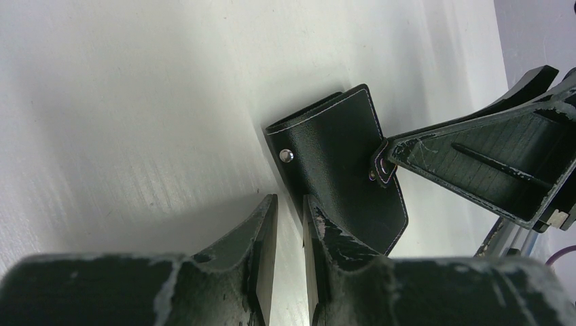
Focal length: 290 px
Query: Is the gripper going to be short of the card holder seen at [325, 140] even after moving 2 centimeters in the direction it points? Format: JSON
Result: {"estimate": true}
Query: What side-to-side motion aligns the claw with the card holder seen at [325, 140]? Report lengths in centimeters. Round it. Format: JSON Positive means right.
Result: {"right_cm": 2}
